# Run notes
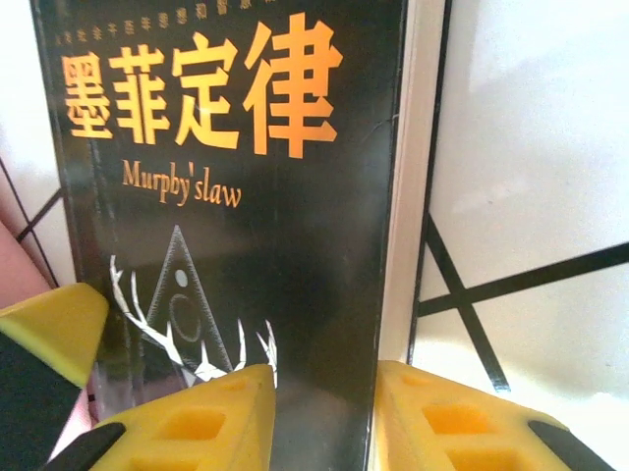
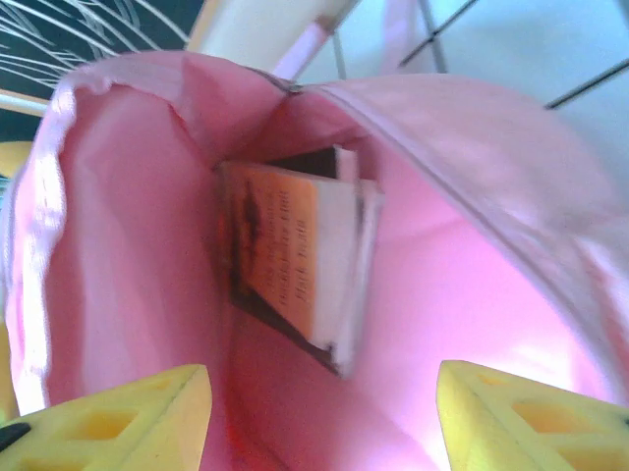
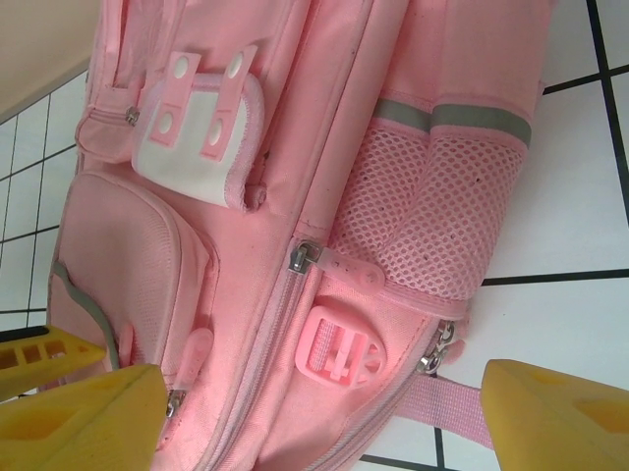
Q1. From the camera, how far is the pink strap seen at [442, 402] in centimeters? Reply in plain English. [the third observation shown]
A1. Estimated at 21.3 centimeters.

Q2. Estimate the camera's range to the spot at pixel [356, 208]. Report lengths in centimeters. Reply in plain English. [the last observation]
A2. The depth is 16.9 centimeters.

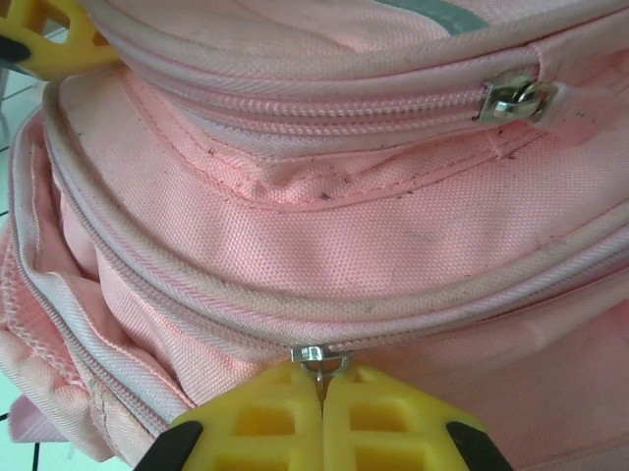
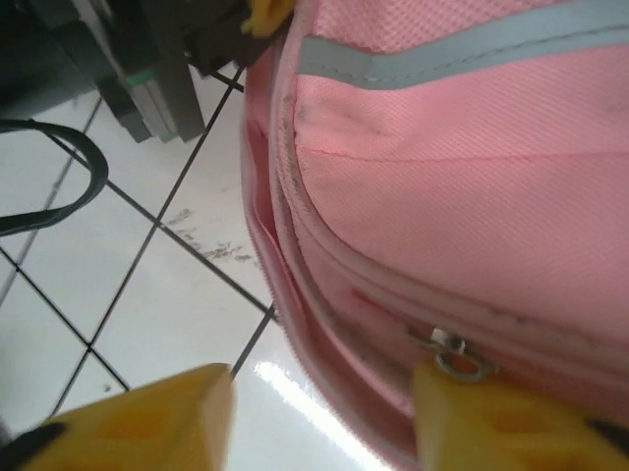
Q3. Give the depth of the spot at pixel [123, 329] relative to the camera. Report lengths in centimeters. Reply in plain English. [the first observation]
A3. It's about 15.8 centimeters away.

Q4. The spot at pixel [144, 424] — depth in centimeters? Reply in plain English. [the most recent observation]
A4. Approximately 7.1 centimeters.

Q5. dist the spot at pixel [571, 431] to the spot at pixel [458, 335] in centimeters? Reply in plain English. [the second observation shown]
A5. Approximately 17.4 centimeters.

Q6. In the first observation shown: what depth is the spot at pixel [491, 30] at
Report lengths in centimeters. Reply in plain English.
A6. 8.0 centimeters or so.

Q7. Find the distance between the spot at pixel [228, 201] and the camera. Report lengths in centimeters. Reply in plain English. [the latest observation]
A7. About 23.2 centimeters from the camera.

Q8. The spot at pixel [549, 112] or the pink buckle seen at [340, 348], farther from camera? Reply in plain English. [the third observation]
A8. That's the spot at pixel [549, 112].

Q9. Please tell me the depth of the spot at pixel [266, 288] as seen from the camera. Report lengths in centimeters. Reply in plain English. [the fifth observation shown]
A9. 21.7 centimeters from the camera.

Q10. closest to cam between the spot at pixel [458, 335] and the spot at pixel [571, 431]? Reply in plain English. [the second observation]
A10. The spot at pixel [571, 431] is nearer.

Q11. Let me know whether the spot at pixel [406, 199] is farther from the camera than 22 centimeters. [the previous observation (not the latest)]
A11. Nope

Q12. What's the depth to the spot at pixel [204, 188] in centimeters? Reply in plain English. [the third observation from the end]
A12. Around 18.8 centimeters.

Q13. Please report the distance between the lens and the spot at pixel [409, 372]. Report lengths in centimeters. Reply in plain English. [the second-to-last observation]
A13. The camera is 9.2 centimeters from the spot at pixel [409, 372].

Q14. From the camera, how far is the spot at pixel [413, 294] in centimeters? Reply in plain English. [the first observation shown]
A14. Close to 10.0 centimeters.

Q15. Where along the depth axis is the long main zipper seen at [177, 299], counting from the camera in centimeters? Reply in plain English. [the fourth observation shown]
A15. 9.0 centimeters, roughly.

